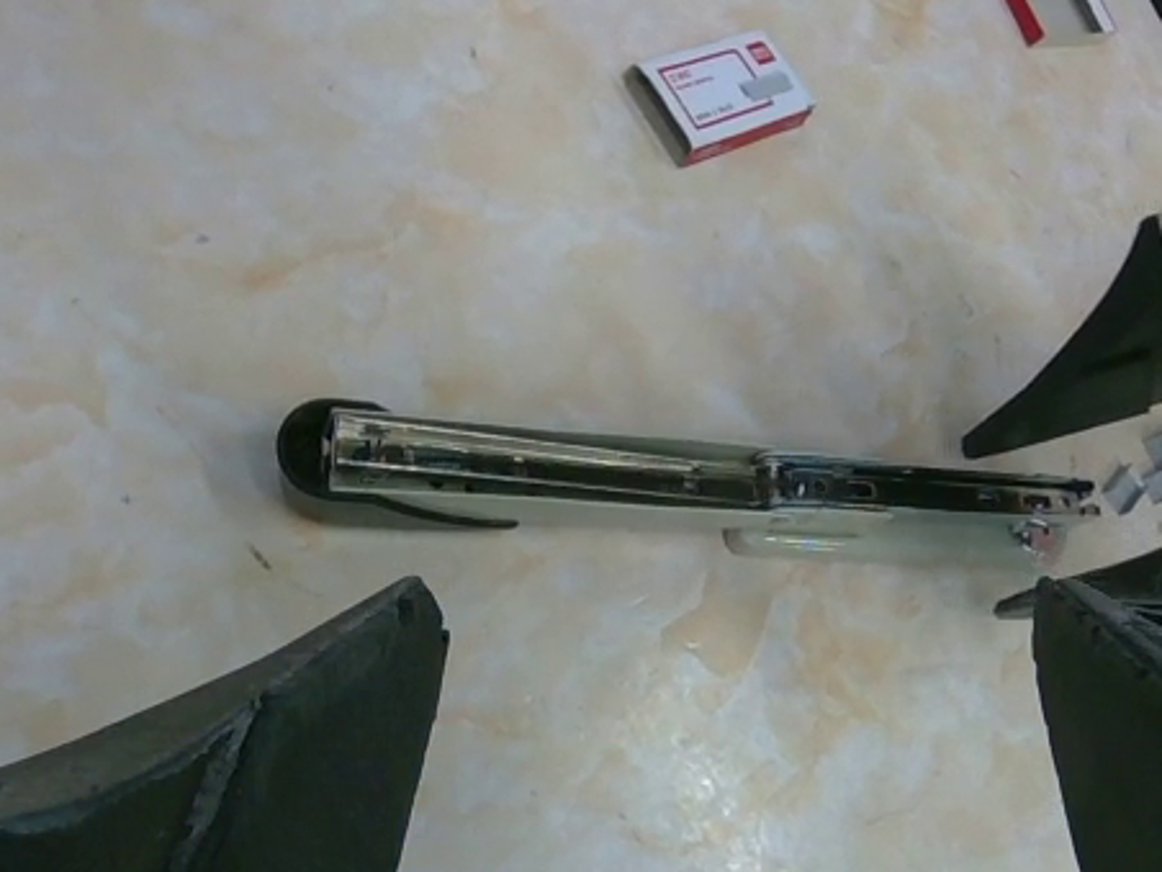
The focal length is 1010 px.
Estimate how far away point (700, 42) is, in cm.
39.4
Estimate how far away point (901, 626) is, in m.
0.35
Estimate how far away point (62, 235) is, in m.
0.26
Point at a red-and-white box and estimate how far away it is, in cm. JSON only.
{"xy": [728, 91], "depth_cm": 37.5}
